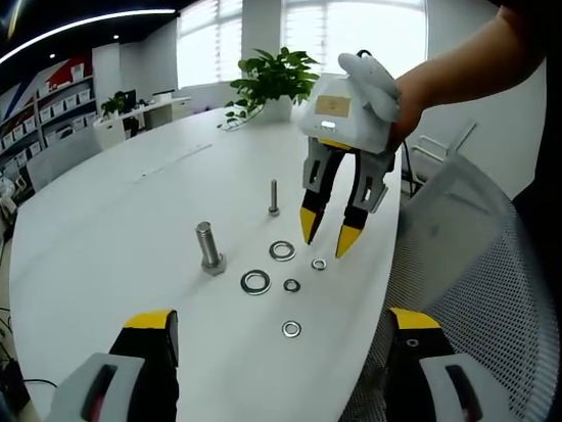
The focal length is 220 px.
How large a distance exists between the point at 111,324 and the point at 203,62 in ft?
12.927

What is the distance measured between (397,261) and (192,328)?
0.296 metres

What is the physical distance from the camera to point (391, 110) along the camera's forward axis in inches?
4.79

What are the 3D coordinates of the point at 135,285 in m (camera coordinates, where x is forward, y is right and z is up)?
(0.224, -0.190, -0.096)

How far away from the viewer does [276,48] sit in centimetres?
230.6

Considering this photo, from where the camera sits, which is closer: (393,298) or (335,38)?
(393,298)

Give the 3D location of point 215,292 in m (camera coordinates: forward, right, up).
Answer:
(0.230, -0.076, -0.094)

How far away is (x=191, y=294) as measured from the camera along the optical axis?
224 millimetres

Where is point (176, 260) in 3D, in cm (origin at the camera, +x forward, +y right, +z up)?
(26.6, -14.3, -6.6)

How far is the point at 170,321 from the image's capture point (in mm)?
87

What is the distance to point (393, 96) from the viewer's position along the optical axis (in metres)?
0.118

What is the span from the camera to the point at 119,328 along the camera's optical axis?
170mm

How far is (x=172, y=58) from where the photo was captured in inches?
113.97

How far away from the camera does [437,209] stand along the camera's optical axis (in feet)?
0.903

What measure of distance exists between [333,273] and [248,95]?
2.788 feet

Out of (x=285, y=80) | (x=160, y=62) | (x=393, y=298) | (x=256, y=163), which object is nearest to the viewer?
(x=393, y=298)

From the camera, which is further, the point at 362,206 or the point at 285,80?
the point at 285,80

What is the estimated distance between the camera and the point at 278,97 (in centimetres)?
86.1

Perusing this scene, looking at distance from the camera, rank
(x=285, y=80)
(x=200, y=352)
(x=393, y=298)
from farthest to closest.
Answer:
(x=285, y=80) > (x=393, y=298) > (x=200, y=352)

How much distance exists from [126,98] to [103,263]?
3.485 metres

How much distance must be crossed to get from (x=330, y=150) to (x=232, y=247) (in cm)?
18.1

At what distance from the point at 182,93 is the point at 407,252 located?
4.195m

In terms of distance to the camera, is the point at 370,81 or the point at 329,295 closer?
the point at 370,81
